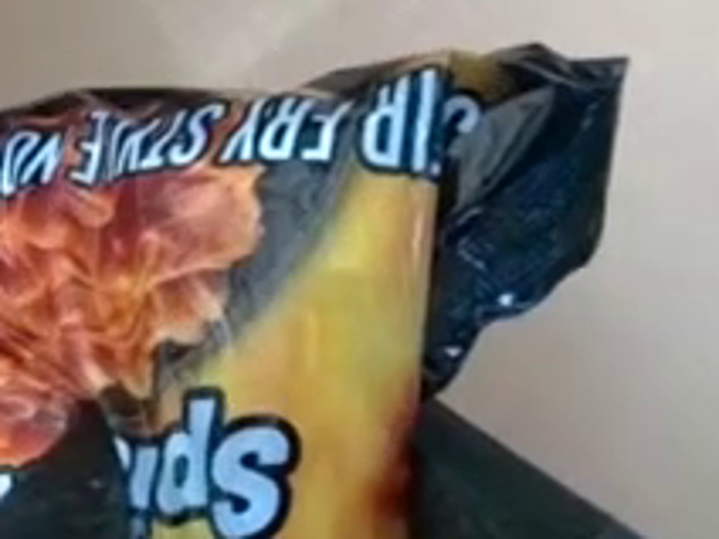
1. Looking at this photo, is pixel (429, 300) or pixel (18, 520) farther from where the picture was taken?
pixel (429, 300)
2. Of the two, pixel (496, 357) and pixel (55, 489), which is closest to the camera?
pixel (55, 489)
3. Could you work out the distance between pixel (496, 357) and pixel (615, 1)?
51 mm
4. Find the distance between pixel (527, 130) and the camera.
102 mm
